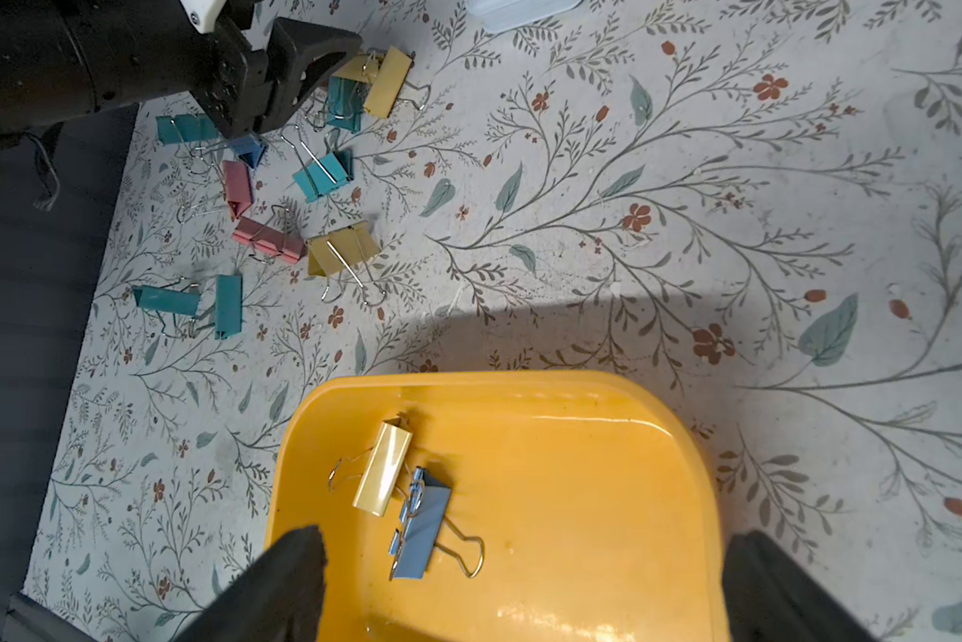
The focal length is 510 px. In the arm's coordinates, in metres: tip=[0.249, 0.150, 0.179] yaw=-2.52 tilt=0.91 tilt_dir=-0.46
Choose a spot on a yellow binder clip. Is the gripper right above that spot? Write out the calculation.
Yellow binder clip: at (383, 468)
Going straight down, the gripper lands at: (719, 488)
Offset right in the picture ≈ -0.190 m
Offset up in the picture ≈ 0.003 m
Picture right, in the arm's axes = (cos(yaw), sin(yaw)) = (cos(-2.52), sin(-2.52)) = (-0.813, -0.582)
Picture up, in the arm's axes = (-sin(yaw), cos(yaw)) = (0.582, -0.813)
Move = offset right · picture right + offset up · picture up = -0.190 · (-0.813, -0.582) + 0.003 · (0.582, -0.813) = (0.156, 0.108) m
Target = tip + move = (0.249, 0.150) + (0.156, 0.108) = (0.405, 0.258) m
Length of the move = √(0.156² + 0.108²) = 0.190 m
Lined up (within 0.02 m)? 0.190 ≥ 0.02, so no
